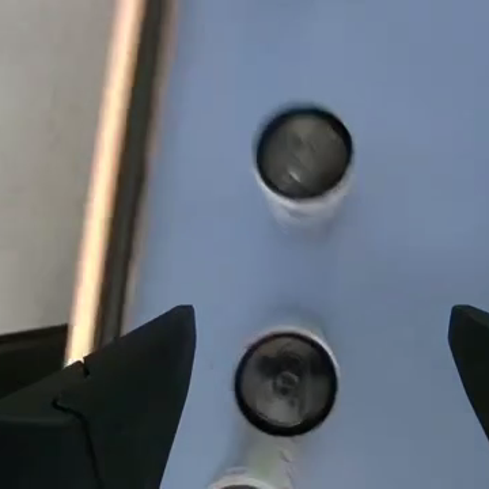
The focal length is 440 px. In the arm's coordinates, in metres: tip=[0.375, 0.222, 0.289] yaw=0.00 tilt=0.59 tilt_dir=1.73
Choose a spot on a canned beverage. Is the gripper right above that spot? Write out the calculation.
Canned beverage: pixel (303, 150)
Where the gripper would land: (329, 344)
Error right in the picture: about -0.010 m
Error up in the picture: about 0.097 m
Picture right, in the arm's axes = (cos(yaw), sin(yaw)) = (cos(0.00), sin(0.00)) = (1.000, 0.000)
Picture up, in the arm's axes = (-sin(yaw), cos(yaw)) = (0.000, 1.000)
Move = error right * picture right + error up * picture up = -0.010 * (1.000, 0.000) + 0.097 * (0.000, 1.000) = (-0.010, 0.097) m
Target = tip + move = (0.375, 0.222) + (-0.010, 0.097) = (0.365, 0.319) m
Distance to move = sqrt((-0.010)^2 + 0.097^2) = 0.098 m
Lined up (within 0.02 m)? 0.098 >= 0.02, so no
